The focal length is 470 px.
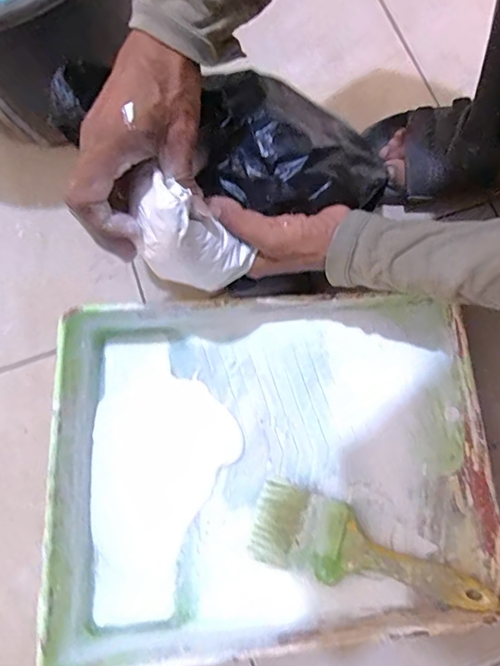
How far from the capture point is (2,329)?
1.699ft

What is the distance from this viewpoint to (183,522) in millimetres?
482

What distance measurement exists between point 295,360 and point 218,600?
0.214 m

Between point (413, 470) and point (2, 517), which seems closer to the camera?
point (413, 470)

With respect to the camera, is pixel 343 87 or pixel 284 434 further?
pixel 343 87

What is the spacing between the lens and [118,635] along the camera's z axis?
420 millimetres

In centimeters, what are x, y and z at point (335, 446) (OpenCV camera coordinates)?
(8.0, 10.2, 43.6)

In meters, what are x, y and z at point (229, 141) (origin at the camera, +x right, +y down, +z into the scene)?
(-0.014, -0.144, 0.343)

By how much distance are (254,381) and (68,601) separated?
22.3 centimetres

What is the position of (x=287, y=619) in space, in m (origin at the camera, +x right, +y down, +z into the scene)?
(0.033, 0.233, 0.410)

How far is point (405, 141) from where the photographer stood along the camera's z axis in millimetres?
477

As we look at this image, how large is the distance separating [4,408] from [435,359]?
1.381ft

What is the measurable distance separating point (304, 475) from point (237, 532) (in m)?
0.077

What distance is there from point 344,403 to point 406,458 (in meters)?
0.073

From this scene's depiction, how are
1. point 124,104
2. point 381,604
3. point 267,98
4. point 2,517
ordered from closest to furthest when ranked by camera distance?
point 124,104
point 267,98
point 381,604
point 2,517

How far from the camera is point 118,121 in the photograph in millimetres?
273

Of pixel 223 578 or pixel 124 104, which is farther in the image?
pixel 223 578

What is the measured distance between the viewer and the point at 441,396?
429 mm

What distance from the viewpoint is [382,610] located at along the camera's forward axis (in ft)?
1.311

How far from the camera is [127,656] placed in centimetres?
38.1

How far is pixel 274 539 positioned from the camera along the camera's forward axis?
1.347 feet

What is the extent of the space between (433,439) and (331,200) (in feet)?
0.770

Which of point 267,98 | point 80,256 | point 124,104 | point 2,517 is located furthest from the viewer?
point 80,256
